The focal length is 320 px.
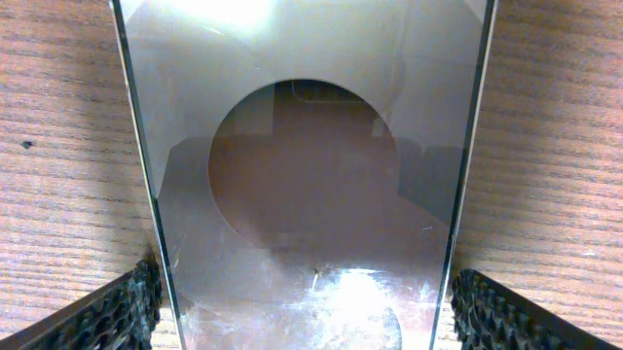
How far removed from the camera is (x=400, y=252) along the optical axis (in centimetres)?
9.2

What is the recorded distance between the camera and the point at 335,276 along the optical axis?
9.4 cm

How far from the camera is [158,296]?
9.2 cm

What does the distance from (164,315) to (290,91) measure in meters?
0.082

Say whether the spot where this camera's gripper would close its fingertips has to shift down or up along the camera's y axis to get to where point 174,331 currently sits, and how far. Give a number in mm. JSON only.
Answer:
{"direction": "down", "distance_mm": 17}

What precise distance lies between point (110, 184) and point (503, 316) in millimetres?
104

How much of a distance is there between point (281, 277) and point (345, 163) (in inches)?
1.56

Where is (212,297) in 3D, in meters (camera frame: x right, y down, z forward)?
(-0.031, 0.038, 0.097)

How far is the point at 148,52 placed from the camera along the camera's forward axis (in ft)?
0.239

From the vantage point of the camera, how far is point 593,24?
73mm

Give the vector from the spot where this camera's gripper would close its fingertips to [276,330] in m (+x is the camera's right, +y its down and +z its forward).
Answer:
(-0.011, 0.016, 0.005)

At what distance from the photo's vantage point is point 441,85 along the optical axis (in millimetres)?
76

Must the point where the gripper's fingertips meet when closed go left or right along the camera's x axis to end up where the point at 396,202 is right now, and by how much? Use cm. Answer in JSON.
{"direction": "right", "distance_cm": 2.3}

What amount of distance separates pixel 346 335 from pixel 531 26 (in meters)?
0.100

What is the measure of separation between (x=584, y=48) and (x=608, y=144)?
0.090 feet

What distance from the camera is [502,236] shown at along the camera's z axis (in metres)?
0.093

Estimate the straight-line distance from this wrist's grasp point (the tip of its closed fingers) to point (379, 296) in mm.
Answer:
21

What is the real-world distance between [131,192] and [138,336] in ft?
0.126

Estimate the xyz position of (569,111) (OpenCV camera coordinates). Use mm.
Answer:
(66, -17, 80)

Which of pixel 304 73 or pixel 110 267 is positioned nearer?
pixel 304 73

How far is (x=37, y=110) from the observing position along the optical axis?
0.079 meters

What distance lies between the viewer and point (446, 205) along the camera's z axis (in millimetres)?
87

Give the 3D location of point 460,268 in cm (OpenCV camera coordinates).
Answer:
(4.5, 2.9, 9.6)
